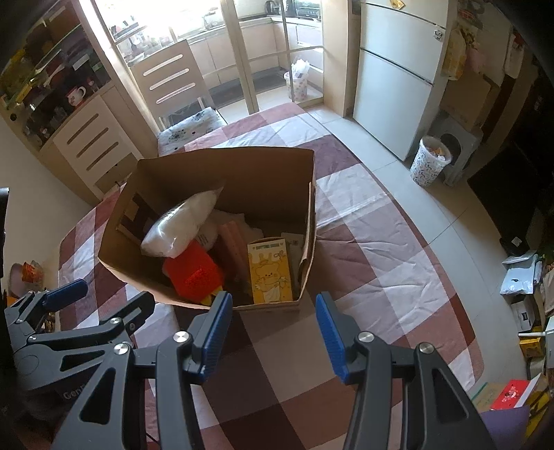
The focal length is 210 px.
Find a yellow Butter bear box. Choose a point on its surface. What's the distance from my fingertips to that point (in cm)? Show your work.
Where the fingertips would meet: pixel (274, 297), depth ≈ 12.9 cm
Yellow Butter bear box: pixel (270, 274), depth ≈ 23.6 cm
Ahead = object depth − fingertip depth = 23.6 − 12.9 = 10.7 cm
Right of the fingertips ≈ -0.4 cm
Down from the fingertips ≈ 0.3 cm
Distance = √(ahead² + right² + down²) = √(10.7² + (-0.4)² + 0.3²) = 10.7 cm
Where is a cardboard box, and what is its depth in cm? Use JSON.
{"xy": [270, 185], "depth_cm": 25.0}
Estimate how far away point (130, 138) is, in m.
0.874
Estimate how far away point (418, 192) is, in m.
1.153
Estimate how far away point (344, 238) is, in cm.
32.8
